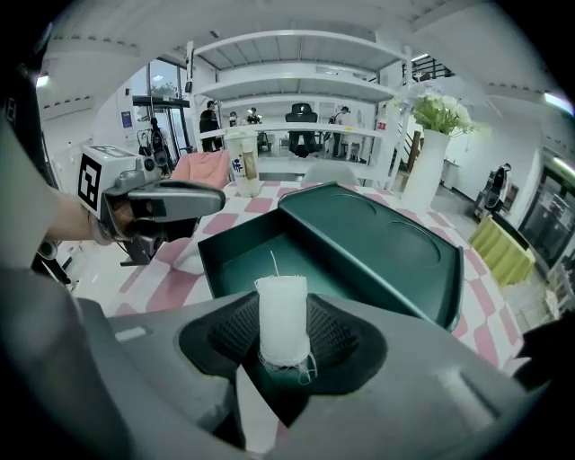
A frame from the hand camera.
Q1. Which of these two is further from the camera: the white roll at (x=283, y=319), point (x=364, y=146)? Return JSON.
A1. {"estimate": "point (x=364, y=146)"}

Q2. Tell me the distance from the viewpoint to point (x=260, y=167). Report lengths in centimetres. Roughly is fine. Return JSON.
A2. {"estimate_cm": 136}

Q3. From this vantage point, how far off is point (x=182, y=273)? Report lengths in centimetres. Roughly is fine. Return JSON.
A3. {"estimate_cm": 19}

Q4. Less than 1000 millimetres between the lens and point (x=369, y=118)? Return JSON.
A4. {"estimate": false}

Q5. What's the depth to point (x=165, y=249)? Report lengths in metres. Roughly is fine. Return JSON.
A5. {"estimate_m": 0.23}

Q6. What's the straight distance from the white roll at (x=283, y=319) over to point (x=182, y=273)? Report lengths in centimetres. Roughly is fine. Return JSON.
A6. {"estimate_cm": 19}

